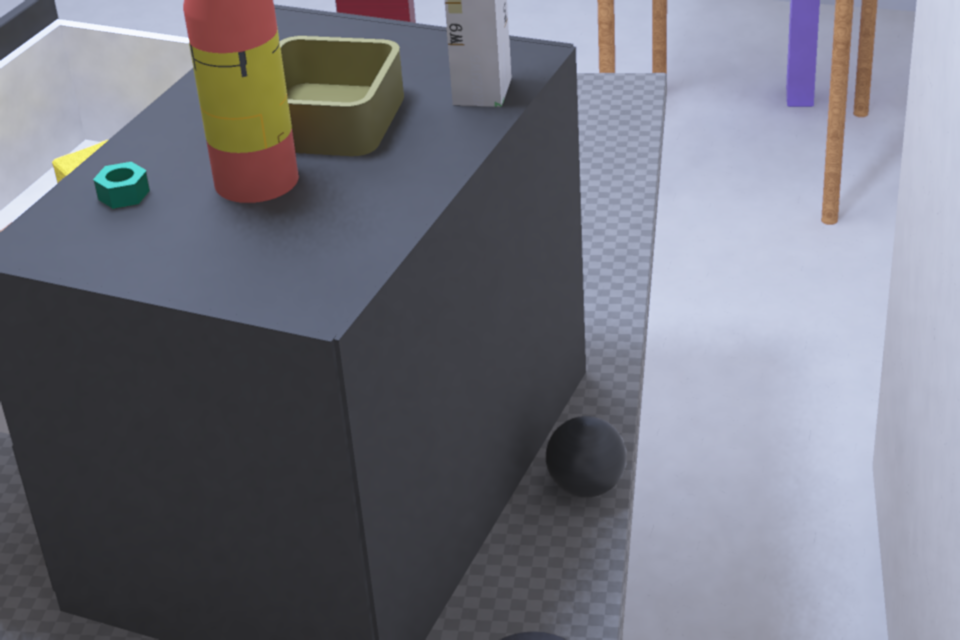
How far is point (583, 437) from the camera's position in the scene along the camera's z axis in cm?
135.5

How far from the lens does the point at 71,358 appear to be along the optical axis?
114.3 cm

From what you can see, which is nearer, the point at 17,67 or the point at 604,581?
the point at 604,581

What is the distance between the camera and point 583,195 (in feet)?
5.85

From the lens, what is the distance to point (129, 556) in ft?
4.08

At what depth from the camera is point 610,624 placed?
1274 mm

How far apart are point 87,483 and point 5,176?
1.301 feet

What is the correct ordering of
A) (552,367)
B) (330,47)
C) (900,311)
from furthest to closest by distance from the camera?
(900,311) → (552,367) → (330,47)

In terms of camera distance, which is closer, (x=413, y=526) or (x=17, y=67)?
(x=413, y=526)

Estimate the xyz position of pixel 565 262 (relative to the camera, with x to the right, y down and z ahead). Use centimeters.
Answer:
(7.2, -4.8, 141.8)

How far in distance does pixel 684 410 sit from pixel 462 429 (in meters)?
1.22

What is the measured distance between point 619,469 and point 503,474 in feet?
0.31

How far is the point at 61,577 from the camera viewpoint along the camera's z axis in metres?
1.29

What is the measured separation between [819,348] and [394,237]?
5.010 feet

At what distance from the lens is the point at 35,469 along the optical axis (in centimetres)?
123.0

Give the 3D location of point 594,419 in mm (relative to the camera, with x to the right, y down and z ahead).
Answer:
(93, 81, 1373)

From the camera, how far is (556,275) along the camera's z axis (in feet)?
4.60
